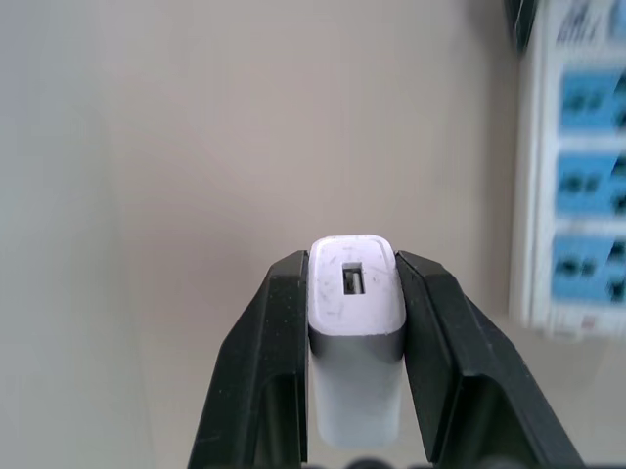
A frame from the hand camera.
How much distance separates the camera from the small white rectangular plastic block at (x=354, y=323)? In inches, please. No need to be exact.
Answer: 3
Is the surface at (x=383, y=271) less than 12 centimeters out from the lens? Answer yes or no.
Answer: yes
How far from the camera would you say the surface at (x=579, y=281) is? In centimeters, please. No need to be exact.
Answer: 17
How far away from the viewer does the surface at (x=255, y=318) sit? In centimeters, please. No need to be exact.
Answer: 7
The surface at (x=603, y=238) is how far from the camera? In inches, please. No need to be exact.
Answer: 7
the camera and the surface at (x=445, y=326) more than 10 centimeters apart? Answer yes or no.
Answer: no
